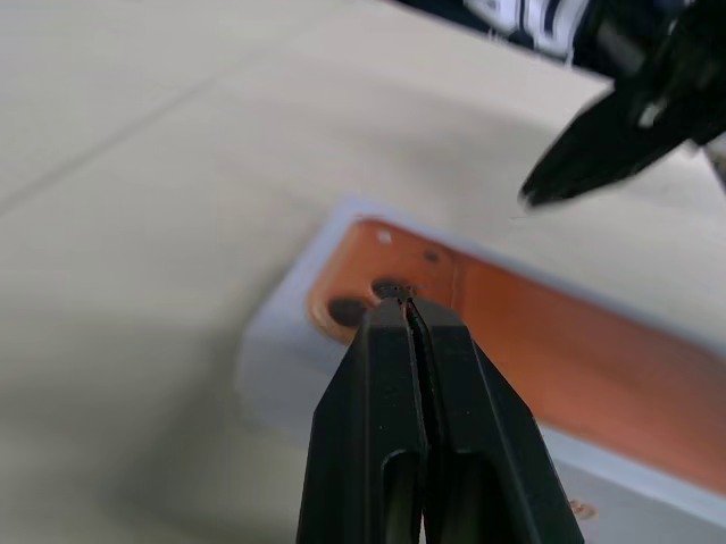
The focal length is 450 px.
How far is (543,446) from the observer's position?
61 mm

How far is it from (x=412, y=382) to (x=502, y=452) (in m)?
0.01

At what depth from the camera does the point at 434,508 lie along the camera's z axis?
0.203 feet

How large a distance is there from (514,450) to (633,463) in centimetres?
7.0

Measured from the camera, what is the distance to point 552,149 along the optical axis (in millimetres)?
160

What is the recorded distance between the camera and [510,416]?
6.3 cm

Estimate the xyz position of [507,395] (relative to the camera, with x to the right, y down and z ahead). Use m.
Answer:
(0.022, 0.019, 0.067)

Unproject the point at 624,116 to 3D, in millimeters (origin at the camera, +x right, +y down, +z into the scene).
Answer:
(93, -56, 158)

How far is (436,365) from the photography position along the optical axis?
0.220 ft

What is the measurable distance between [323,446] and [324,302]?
63mm

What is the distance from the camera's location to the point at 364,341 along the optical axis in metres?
0.07

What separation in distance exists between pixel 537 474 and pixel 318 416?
0.101 feet

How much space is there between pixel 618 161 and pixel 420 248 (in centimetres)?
7.6

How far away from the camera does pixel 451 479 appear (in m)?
0.06

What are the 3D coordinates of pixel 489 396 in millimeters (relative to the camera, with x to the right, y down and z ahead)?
(18, 18, 64)

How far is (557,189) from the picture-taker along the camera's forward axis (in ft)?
0.51

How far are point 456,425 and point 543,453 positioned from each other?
1.3 centimetres

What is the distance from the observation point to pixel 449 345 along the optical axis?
0.07 meters
